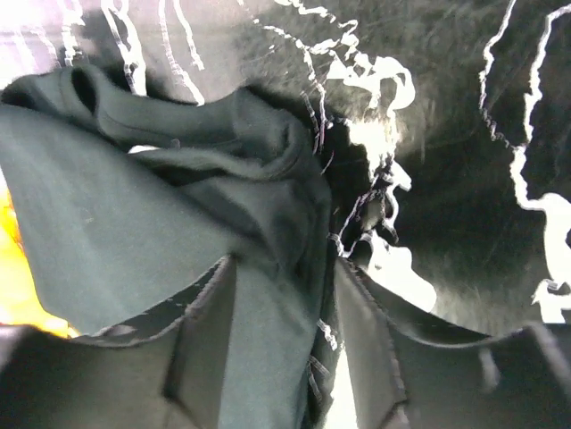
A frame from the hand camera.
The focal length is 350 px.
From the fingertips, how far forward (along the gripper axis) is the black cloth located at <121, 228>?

3.3 centimetres.

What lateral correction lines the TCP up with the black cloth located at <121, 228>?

Left 8.6 centimetres.

